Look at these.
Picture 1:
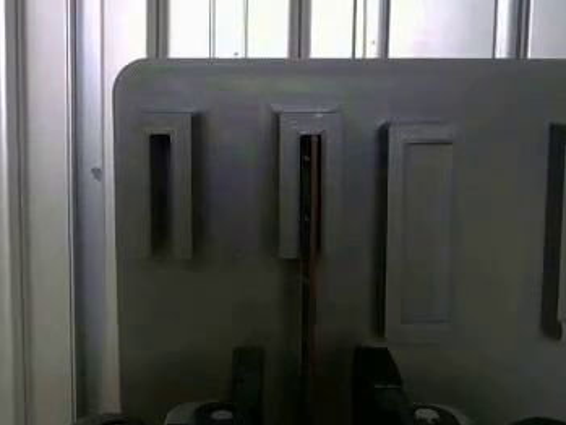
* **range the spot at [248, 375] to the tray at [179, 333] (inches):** 1.8
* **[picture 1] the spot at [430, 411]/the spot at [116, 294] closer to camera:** spot at [430, 411]
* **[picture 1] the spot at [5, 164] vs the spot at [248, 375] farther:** spot at [5, 164]
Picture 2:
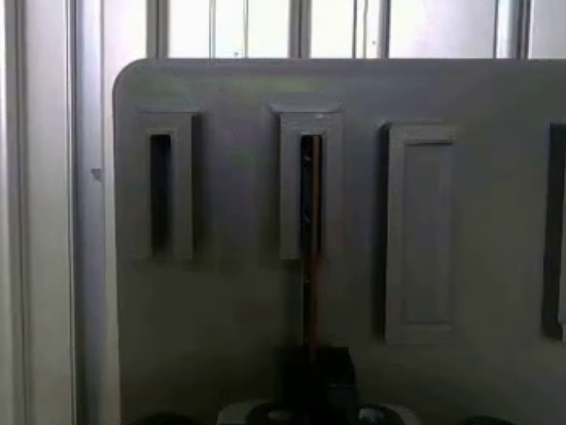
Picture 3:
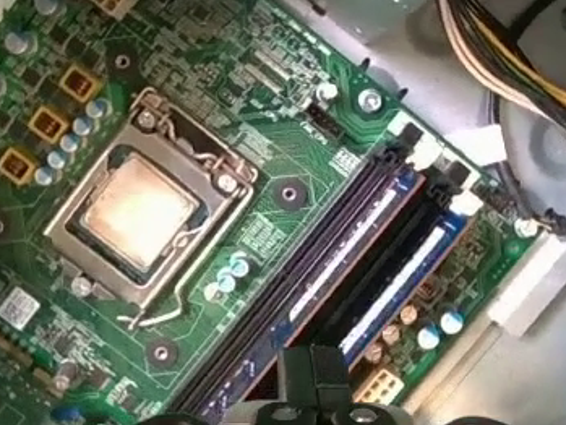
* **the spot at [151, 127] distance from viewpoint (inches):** 8.8
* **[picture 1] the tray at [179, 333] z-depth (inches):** 7.1
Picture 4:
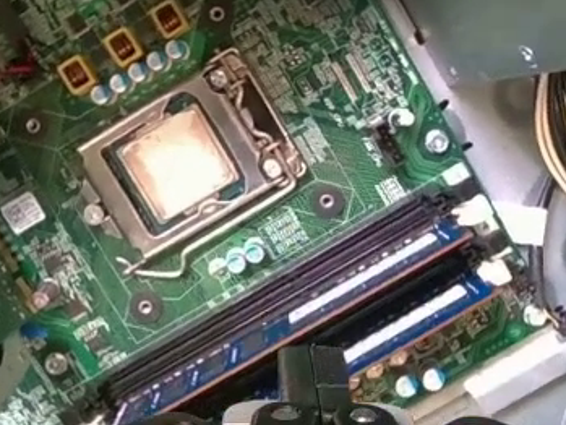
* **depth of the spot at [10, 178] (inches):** 8.8
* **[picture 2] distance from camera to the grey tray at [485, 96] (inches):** 6.8
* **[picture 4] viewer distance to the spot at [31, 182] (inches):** 8.8
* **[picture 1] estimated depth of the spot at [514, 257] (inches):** 7.1
